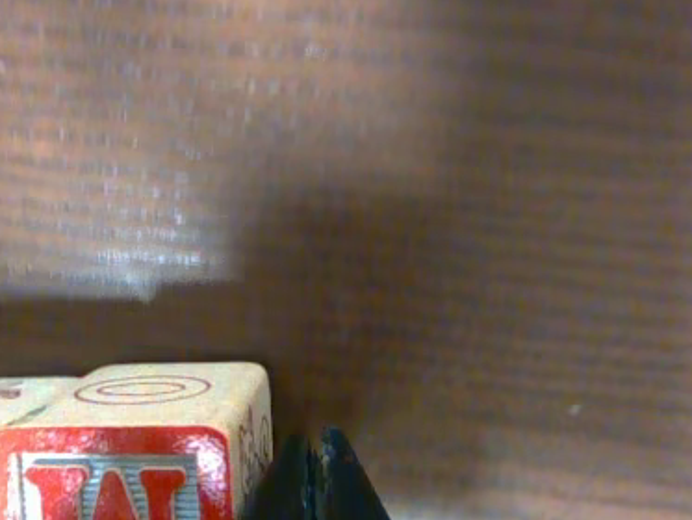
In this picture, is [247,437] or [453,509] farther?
[453,509]

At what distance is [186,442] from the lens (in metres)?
0.07

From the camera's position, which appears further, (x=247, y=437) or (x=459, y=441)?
(x=459, y=441)

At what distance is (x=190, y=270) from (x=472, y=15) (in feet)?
0.20

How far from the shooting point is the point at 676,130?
9.9cm

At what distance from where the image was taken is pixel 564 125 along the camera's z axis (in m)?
0.10

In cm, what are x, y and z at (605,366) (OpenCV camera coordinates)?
(4.2, 1.7, 10.1)

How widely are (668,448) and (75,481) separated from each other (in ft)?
0.30

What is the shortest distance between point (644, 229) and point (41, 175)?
3.92 inches

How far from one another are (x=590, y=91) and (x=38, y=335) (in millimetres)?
100

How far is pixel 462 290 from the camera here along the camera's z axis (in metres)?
0.10

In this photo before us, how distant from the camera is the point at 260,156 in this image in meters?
0.10

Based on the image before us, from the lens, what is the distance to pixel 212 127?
9.8cm

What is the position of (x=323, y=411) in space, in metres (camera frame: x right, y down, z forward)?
(-0.004, 0.025, 0.101)

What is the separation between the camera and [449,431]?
102mm

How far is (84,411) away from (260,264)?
0.04 metres

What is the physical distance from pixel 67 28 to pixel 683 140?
0.10m

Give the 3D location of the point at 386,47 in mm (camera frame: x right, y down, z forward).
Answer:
(6, -34, 98)

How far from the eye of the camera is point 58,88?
0.10m

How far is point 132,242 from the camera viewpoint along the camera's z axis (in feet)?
0.32
